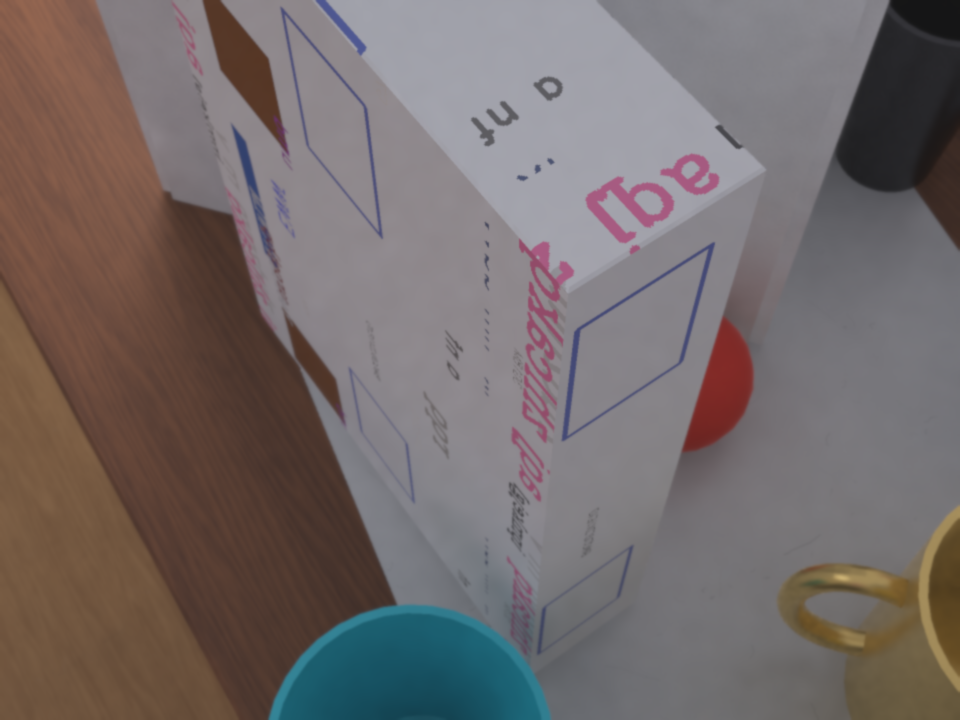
What's the depth to the box near (486,268)? 30.3 cm.
How far does the point at (267,689) lie from the point of view of this shot? 51.8 cm.
distance from the mug near (894,632) to the box near (486,268)? 23.3 cm.
Report the depth value at the mug near (894,632). 45.3 cm.
From the camera, how far is the point at (959,611)? 52.7 cm.
Given the point at (530,486) and the point at (362,376), return the one farther from the camera. The point at (362,376).
